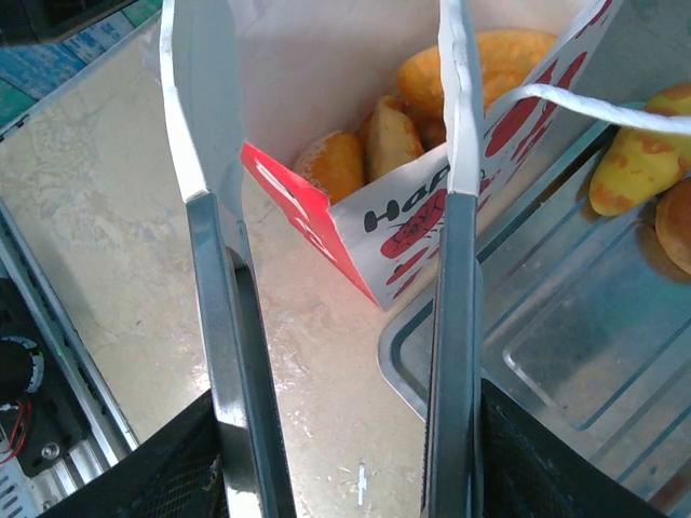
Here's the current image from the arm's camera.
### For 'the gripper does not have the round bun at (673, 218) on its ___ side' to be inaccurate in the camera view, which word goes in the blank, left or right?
right

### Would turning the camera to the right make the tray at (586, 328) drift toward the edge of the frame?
no

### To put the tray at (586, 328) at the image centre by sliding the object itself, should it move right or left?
left

